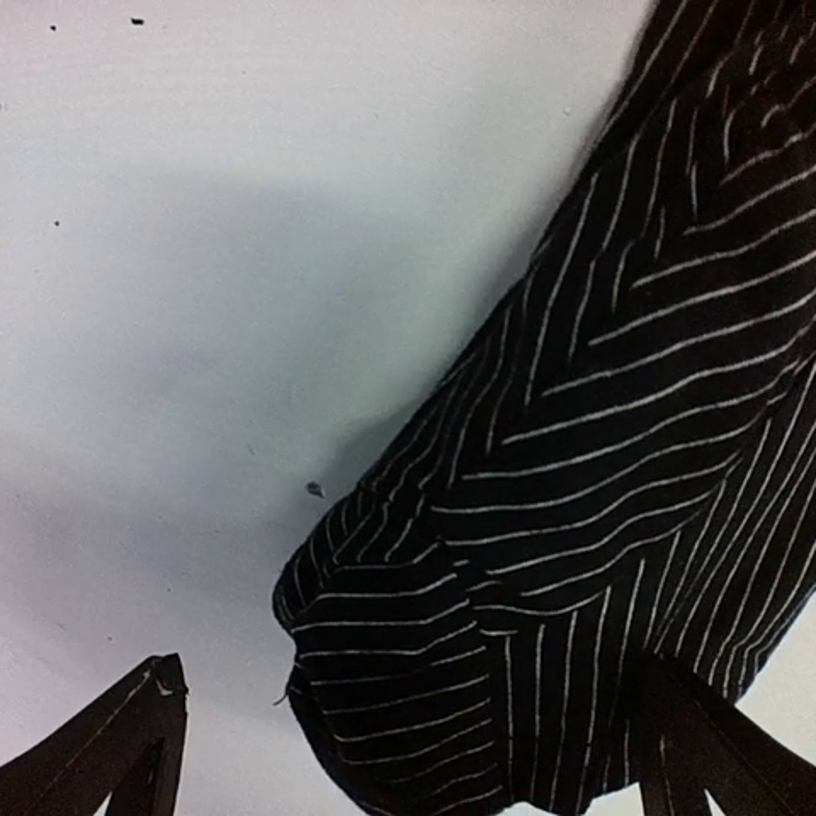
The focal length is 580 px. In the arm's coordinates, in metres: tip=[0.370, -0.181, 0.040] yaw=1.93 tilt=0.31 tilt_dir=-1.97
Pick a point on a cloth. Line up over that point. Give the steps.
Cloth: at (636, 475)
Spot straight below the gripper: (418, 672)
Offset right in the picture ≈ 0.035 m
Offset up in the picture ≈ 0.040 m
Picture right, in the arm's axes = (cos(yaw), sin(yaw)) = (cos(1.93), sin(1.93)) = (-0.352, 0.936)
Picture up, in the arm's axes = (-sin(yaw), cos(yaw)) = (-0.936, -0.352)
Move = offset right × picture right + offset up × picture up = 0.035 × (-0.352, 0.936) + 0.040 × (-0.936, -0.352) = (-0.050, 0.019) m
New position = tip + move = (0.370, -0.181) + (-0.050, 0.019) = (0.320, -0.162) m
Length of the move = √((-0.050)² + 0.019²) = 0.053 m
Lined up before moving (within 0.02 m)? 0.053 ≥ 0.02, so no
